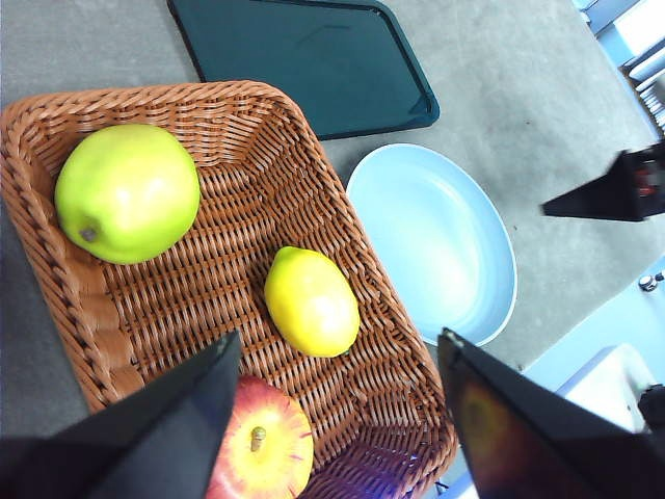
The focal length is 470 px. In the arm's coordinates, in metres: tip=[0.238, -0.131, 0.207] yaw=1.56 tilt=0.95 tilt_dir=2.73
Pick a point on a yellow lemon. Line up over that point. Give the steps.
Yellow lemon: at (312, 300)
Going straight down, the gripper lands at: (183, 432)
Error right in the picture ≈ 0.053 m
Error up in the picture ≈ 0.073 m
Picture right, in the arm's axes = (cos(yaw), sin(yaw)) = (cos(1.56), sin(1.56)) = (0.011, 1.000)
Picture up, in the arm's axes = (-sin(yaw), cos(yaw)) = (-1.000, 0.011)
Move = error right × picture right + error up × picture up = 0.053 × (0.011, 1.000) + 0.073 × (-1.000, 0.011) = (-0.072, 0.054) m
Target = tip + move = (0.238, -0.131) + (-0.072, 0.054) = (0.166, -0.077) m
Length of the move = √((-0.072)² + 0.054²) = 0.090 m
Lined up before moving (within 0.02 m)? 0.090 ≥ 0.02, so no
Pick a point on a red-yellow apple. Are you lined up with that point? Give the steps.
Red-yellow apple: at (261, 451)
Going straight down, the gripper lands at: (183, 432)
Error right in the picture ≈ 0.023 m
Error up in the picture ≈ -0.016 m
Picture right, in the arm's axes = (cos(yaw), sin(yaw)) = (cos(1.56), sin(1.56)) = (0.011, 1.000)
Picture up, in the arm's axes = (-sin(yaw), cos(yaw)) = (-1.000, 0.011)
Move = error right × picture right + error up × picture up = 0.023 × (0.011, 1.000) + (-0.016) × (-1.000, 0.011) = (0.016, 0.023) m
Target = tip + move = (0.238, -0.131) + (0.016, 0.023) = (0.254, -0.108) m
Length of the move = √(0.016² + 0.023²) = 0.028 m
Lined up (within 0.02 m)? 0.028 ≥ 0.02, so no
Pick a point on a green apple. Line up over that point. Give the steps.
Green apple: at (128, 193)
Going straight down, the gripper lands at: (183, 432)
Error right in the picture ≈ -0.062 m
Error up in the picture ≈ 0.104 m
Picture right, in the arm's axes = (cos(yaw), sin(yaw)) = (cos(1.56), sin(1.56)) = (0.011, 1.000)
Picture up, in the arm's axes = (-sin(yaw), cos(yaw)) = (-1.000, 0.011)
Move = error right × picture right + error up × picture up = -0.062 × (0.011, 1.000) + 0.104 × (-1.000, 0.011) = (-0.105, -0.061) m
Target = tip + move = (0.238, -0.131) + (-0.105, -0.061) = (0.133, -0.192) m
Length of the move = √((-0.105)² + (-0.061)²) = 0.121 m
Lined up before moving (within 0.02 m)? 0.121 ≥ 0.02, so no
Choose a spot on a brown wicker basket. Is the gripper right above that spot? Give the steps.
Brown wicker basket: at (259, 198)
Going straight down, the gripper lands at: (183, 432)
Error right in the picture ≈ 0.029 m
Error up in the picture ≈ 0.173 m
Picture right, in the arm's axes = (cos(yaw), sin(yaw)) = (cos(1.56), sin(1.56)) = (0.011, 1.000)
Picture up, in the arm's axes = (-sin(yaw), cos(yaw)) = (-1.000, 0.011)
Move = error right × picture right + error up × picture up = 0.029 × (0.011, 1.000) + 0.173 × (-1.000, 0.011) = (-0.173, 0.031) m
Target = tip + move = (0.238, -0.131) + (-0.173, 0.031) = (0.065, -0.100) m
Length of the move = √((-0.173)² + 0.031²) = 0.176 m
Lined up (within 0.02 m)? 0.176 ≥ 0.02, so no
